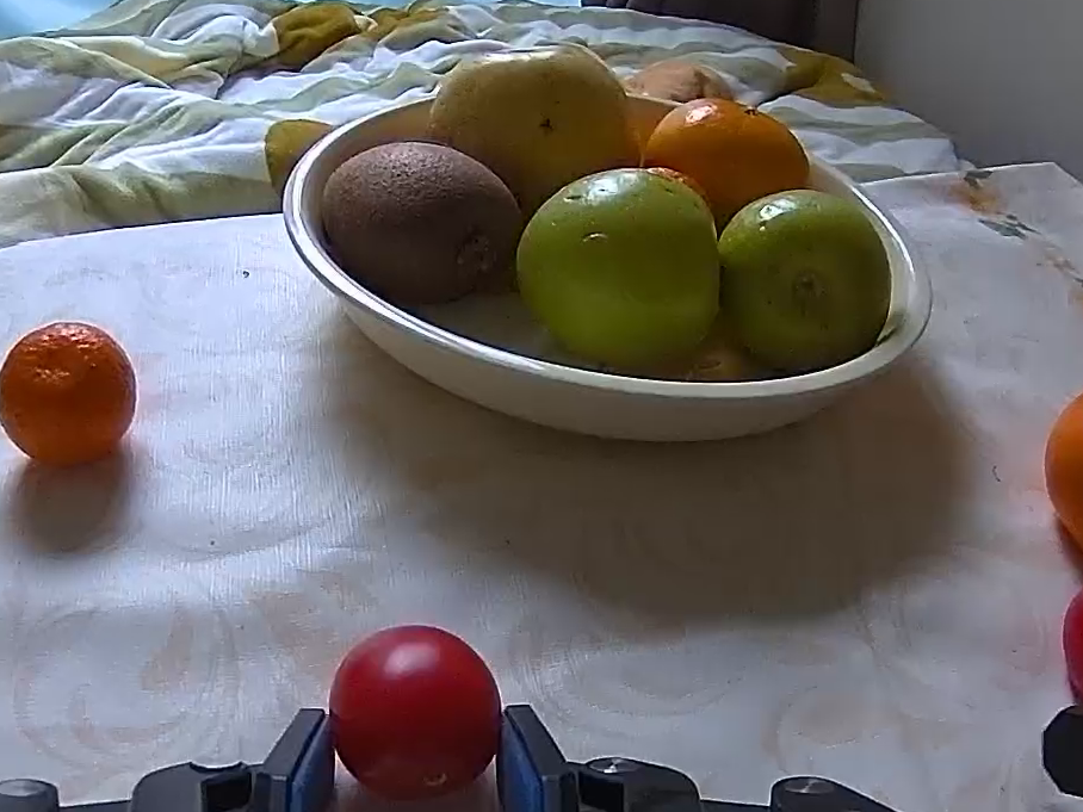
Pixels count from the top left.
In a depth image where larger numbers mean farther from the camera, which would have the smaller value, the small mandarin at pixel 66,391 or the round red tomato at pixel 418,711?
the round red tomato
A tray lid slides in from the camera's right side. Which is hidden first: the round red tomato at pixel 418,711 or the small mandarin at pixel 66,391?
the round red tomato
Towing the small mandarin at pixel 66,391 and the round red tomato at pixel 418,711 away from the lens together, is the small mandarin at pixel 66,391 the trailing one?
no
